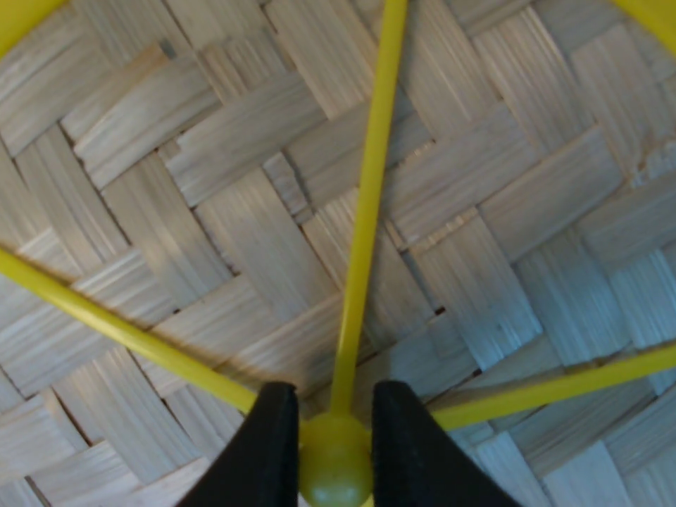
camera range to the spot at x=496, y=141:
127 mm
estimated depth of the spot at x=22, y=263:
130 mm
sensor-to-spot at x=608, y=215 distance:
129 mm
